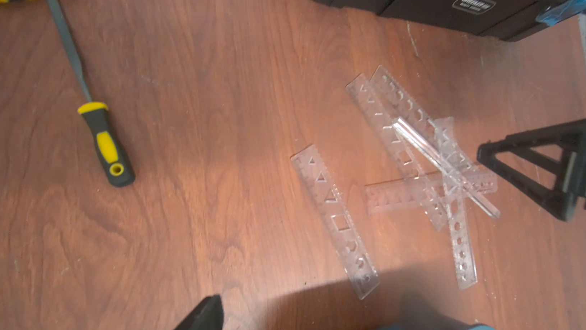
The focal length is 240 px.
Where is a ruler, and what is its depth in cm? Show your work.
Pixel: (308, 163)
Endpoints: (302, 150), (371, 291)
Span in the image = √((371 − 302)² + (291 − 150)²) = 157 px
True span ≈ 16.2 cm
Depth = focal length × true span ÷ span in the image = 240 × 16.2 ÷ 157 = 24.8 cm
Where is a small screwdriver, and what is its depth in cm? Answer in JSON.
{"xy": [112, 154], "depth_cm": 17.8}
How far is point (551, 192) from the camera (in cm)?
19.8
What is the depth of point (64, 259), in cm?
17.5
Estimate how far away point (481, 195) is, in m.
0.346
